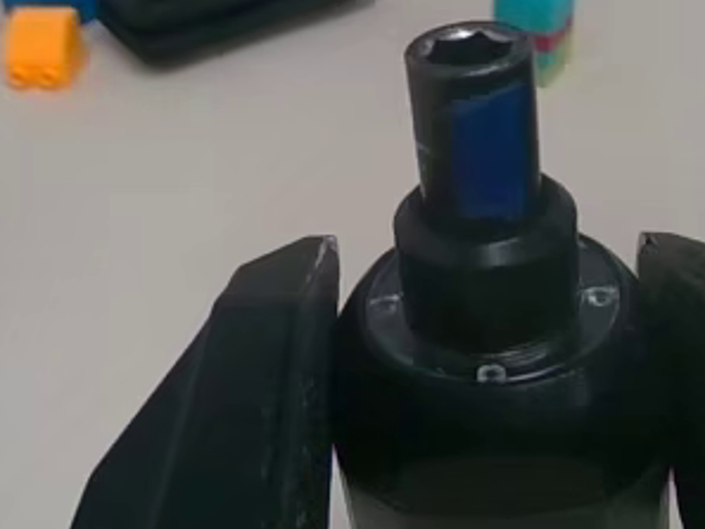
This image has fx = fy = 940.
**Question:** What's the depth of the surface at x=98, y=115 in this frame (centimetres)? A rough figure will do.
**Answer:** 47 cm

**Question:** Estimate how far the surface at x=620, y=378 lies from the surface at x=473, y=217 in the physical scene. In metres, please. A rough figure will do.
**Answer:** 0.02 m

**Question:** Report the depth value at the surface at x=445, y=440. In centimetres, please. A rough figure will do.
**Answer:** 8 cm

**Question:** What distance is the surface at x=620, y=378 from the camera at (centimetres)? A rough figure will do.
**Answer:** 8 cm

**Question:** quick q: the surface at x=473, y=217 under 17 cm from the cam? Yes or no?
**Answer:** Yes

